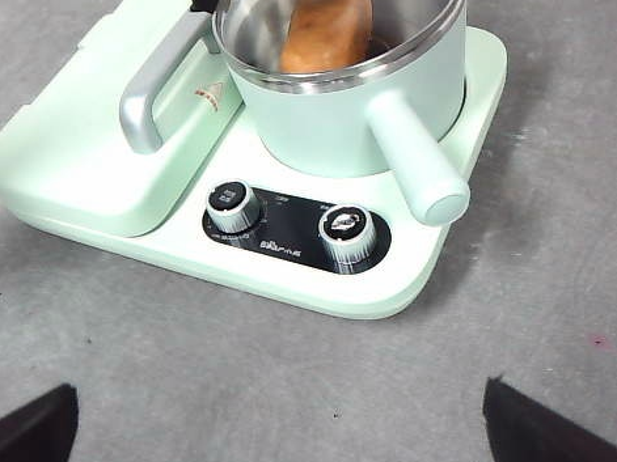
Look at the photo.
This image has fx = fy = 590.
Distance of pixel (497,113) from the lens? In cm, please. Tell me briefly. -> Measured from the camera, pixel (497,113) is 48.5 centimetres away.
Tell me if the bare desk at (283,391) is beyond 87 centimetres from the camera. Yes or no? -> No.
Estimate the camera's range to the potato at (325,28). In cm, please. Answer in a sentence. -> The camera sees the potato at (325,28) at a depth of 37.1 centimetres.
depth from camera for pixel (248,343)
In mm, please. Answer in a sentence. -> From where the picture was taken, pixel (248,343) is about 408 millimetres away.
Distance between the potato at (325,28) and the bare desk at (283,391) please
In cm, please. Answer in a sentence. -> The direct distance between the potato at (325,28) and the bare desk at (283,391) works out to 23.1 centimetres.
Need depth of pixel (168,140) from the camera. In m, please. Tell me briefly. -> Along the camera's viewing axis, pixel (168,140) is 0.419 metres out.
